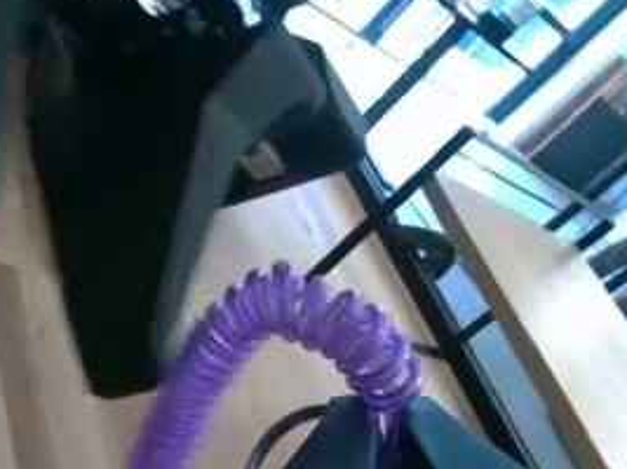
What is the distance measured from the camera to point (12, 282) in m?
0.374

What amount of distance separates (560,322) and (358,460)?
37.6 centimetres

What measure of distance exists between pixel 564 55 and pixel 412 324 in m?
3.584

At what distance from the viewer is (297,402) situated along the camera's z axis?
18.43 inches

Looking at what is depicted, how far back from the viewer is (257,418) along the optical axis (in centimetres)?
43.1

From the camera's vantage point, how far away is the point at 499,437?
60.7 cm

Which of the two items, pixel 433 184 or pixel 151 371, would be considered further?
pixel 433 184

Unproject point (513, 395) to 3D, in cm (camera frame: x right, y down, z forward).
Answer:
(17.1, 13.8, 64.4)

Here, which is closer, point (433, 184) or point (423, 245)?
point (433, 184)

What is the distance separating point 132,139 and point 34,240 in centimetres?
28.7

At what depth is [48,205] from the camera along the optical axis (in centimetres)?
14.2

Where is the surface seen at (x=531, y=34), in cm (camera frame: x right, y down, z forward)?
(108.0, -98.6, 382.8)

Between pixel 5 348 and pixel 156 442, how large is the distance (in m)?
0.266

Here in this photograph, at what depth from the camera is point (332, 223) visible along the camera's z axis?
2.225 feet

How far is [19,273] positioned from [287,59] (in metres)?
0.270

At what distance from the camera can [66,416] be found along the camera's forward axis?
1.119 ft

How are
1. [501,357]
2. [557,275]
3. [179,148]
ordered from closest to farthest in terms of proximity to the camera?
[179,148], [557,275], [501,357]

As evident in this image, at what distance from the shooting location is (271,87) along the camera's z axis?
0.154 meters

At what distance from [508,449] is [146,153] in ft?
1.741

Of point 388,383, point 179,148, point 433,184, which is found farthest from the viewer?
point 433,184

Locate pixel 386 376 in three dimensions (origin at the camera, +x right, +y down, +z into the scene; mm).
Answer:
(10, 19, 99)

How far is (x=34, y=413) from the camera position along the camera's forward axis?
1.077 ft

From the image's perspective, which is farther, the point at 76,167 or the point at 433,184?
the point at 433,184
